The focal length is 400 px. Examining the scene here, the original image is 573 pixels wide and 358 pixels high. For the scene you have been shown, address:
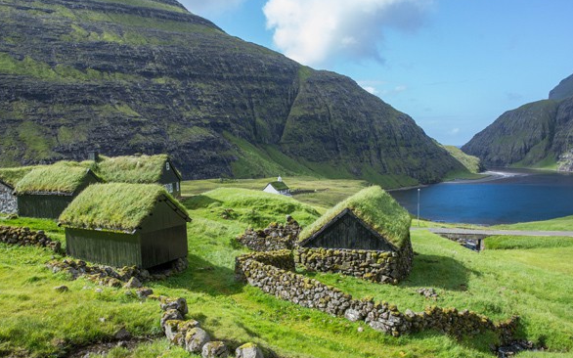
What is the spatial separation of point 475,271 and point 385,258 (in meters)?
9.88

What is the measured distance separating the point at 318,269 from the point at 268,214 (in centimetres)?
2210

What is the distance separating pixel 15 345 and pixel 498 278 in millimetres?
29370

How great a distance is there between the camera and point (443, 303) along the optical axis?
69.6ft

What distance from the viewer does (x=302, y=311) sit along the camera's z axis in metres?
18.4

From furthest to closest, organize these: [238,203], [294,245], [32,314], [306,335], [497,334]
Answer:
[238,203] > [294,245] > [497,334] > [306,335] > [32,314]

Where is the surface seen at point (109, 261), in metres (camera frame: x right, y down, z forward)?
(-10.28, 4.83, 23.45)

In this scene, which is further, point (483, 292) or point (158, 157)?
point (158, 157)

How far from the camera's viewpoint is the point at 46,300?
44.3ft

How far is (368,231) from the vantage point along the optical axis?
980 inches

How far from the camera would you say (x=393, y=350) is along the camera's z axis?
49.9 feet

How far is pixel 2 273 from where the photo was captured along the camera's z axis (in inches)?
699

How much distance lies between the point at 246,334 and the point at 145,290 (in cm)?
470

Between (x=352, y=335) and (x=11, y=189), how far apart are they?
43.2m

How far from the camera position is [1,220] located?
3447cm

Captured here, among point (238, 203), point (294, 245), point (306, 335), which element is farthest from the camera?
point (238, 203)

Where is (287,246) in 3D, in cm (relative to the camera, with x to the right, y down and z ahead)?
(12, 535, 3124)

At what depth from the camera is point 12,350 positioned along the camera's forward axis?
10.6 m

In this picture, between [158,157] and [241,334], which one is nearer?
[241,334]

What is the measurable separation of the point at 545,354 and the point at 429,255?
631 inches

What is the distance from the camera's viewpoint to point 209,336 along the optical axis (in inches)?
448

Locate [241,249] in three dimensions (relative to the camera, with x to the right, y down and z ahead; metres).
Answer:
(-3.53, 5.56, 31.24)

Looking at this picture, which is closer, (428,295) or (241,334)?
(241,334)
